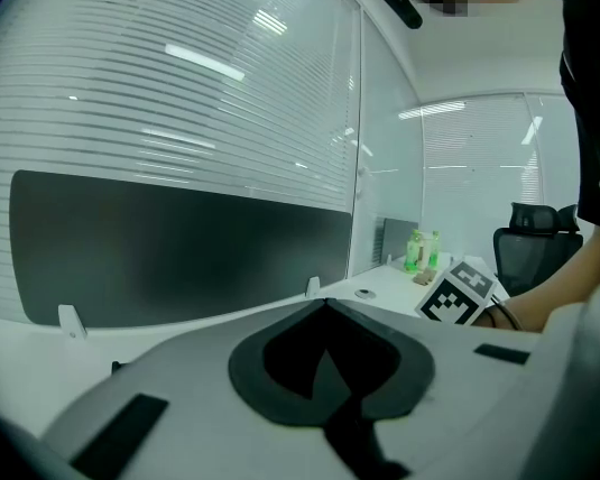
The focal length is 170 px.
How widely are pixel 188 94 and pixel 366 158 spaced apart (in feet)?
2.09

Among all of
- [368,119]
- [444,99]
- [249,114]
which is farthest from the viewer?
[444,99]

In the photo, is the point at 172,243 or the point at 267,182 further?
the point at 267,182

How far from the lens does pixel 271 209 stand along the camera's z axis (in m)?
0.36

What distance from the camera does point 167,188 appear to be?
229 millimetres

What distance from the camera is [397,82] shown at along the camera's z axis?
78.8 centimetres

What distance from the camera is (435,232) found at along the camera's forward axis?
754mm

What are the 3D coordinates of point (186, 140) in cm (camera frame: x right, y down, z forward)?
(-22.1, -17.9, 26.1)

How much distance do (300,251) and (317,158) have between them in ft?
0.92

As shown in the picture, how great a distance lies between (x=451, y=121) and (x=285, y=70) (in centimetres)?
184.8

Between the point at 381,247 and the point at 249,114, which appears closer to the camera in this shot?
the point at 249,114

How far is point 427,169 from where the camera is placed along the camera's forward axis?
132.1 centimetres

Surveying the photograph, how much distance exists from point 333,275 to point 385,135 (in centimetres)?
76.2

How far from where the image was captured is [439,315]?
15.5cm

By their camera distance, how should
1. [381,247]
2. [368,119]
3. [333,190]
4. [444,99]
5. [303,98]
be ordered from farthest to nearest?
[444,99]
[381,247]
[368,119]
[333,190]
[303,98]

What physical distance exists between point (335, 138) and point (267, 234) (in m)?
0.40

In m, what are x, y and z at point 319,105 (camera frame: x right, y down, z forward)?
(0.051, -0.419, 0.429)

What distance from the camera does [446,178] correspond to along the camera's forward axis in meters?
1.19

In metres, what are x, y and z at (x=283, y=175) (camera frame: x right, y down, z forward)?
(-0.045, -0.163, 0.409)

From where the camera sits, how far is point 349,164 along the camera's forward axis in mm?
562

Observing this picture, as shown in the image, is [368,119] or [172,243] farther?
[368,119]

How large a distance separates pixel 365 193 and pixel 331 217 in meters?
0.27

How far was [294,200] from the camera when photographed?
0.45 metres
